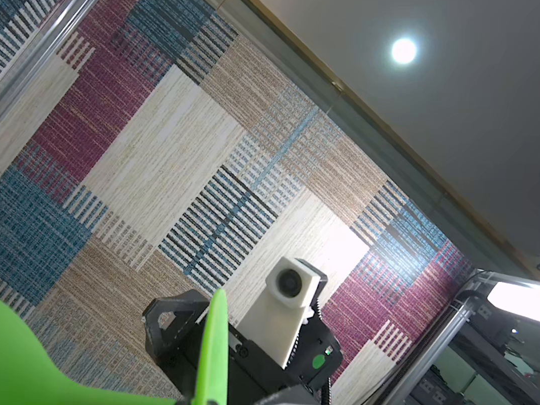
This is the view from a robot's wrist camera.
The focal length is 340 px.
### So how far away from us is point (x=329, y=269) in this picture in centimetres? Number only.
78.2

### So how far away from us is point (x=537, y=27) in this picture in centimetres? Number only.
166.6

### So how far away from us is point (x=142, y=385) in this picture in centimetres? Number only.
66.6

